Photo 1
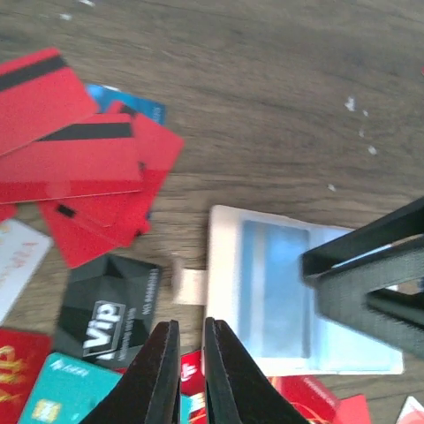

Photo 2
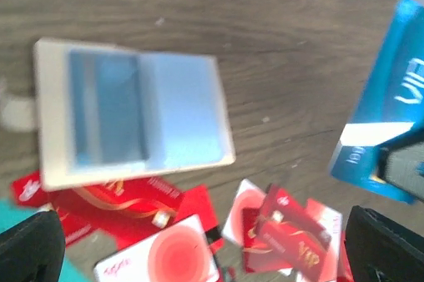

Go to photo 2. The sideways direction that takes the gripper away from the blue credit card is left.
